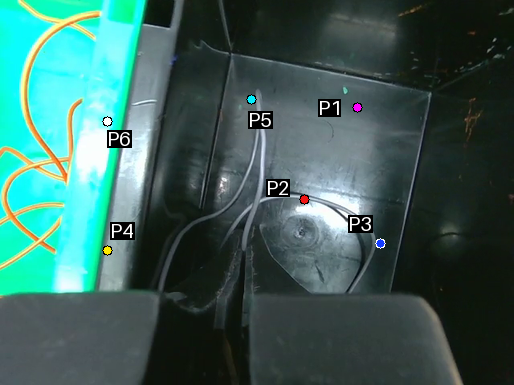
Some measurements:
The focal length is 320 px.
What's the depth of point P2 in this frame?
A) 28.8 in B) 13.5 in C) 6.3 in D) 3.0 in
C) 6.3 in
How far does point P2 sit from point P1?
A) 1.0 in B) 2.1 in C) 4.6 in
B) 2.1 in
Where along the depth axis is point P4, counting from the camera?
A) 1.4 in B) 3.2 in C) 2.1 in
B) 3.2 in
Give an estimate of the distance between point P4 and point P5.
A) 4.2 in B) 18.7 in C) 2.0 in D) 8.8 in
A) 4.2 in
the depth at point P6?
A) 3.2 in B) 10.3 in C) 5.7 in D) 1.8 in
A) 3.2 in
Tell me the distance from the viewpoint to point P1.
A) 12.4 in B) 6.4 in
B) 6.4 in
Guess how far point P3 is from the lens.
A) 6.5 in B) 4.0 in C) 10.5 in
A) 6.5 in
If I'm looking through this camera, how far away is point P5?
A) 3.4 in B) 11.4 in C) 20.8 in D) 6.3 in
D) 6.3 in
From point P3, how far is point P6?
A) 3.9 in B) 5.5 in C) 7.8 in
B) 5.5 in
